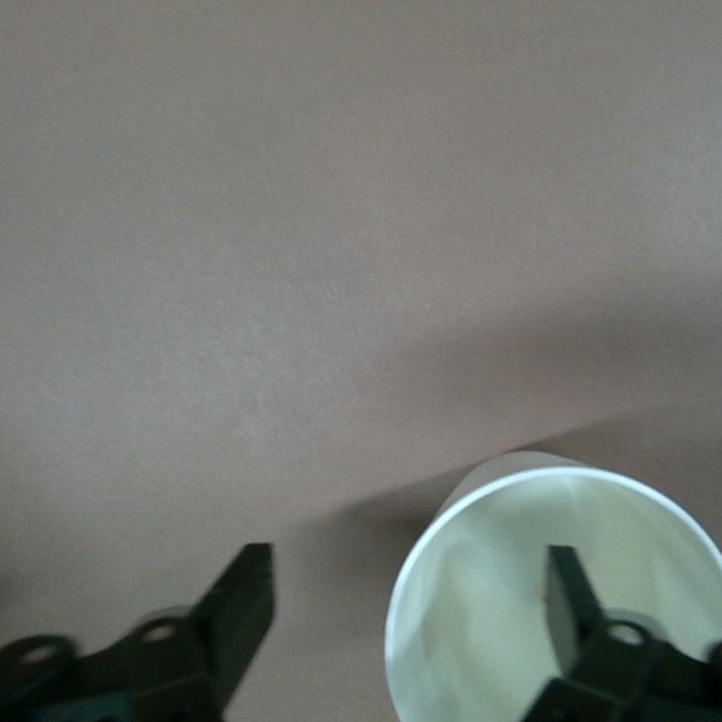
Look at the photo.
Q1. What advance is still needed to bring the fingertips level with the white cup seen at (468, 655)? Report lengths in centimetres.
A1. 1.0 centimetres.

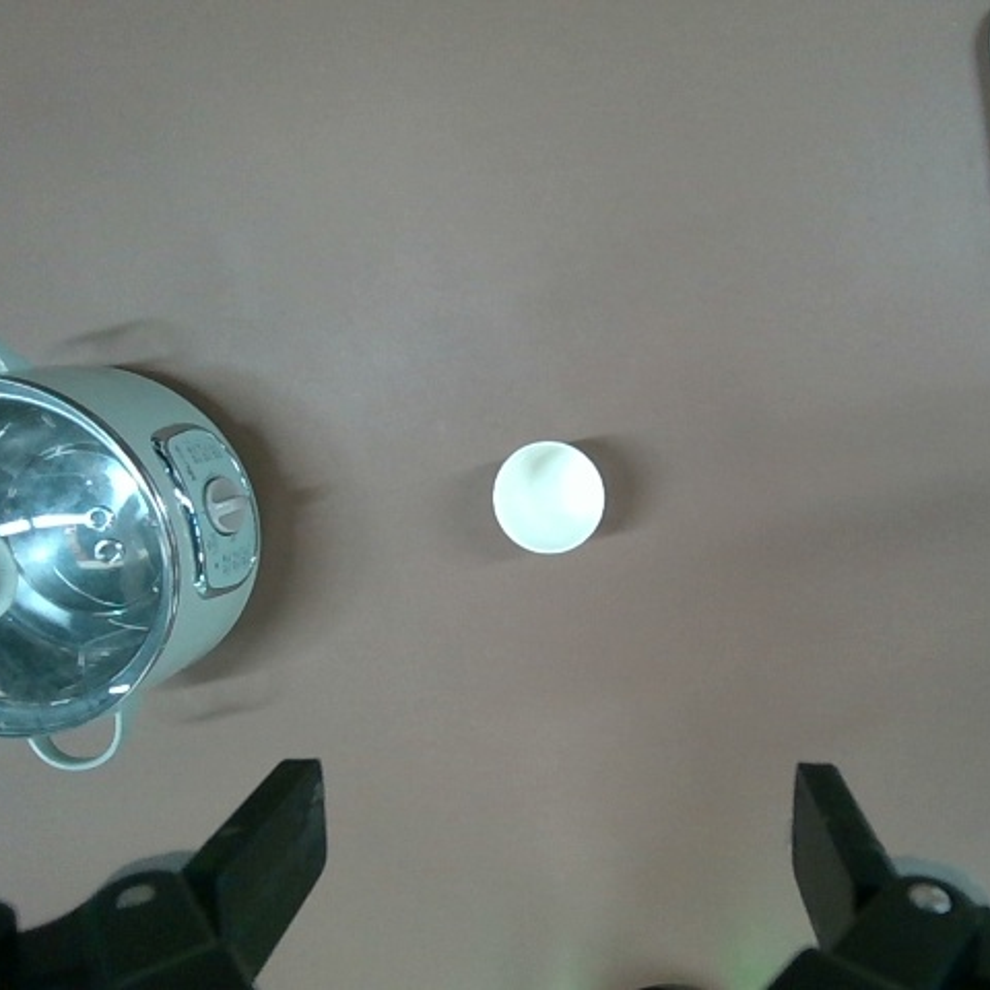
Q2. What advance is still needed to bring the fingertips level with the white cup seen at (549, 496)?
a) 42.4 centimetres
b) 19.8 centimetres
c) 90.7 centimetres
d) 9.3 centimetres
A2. a

